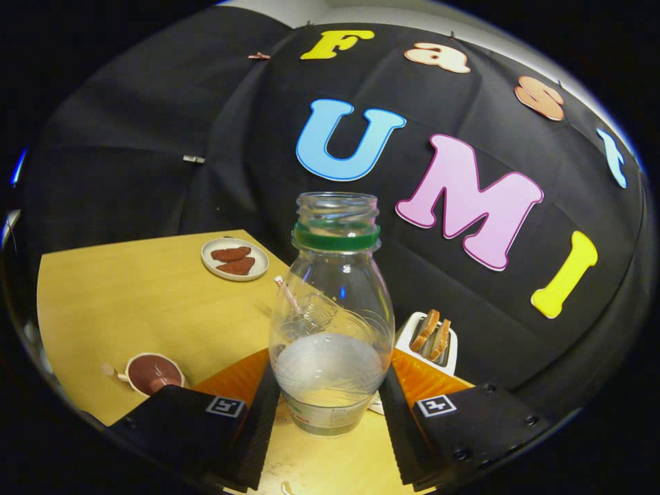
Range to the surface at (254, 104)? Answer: ~810 millimeters
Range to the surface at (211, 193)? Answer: ~967 millimeters
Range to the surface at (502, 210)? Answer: ~460 millimeters
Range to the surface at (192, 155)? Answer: ~877 millimeters
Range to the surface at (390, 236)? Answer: ~615 millimeters
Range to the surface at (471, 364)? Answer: ~518 millimeters
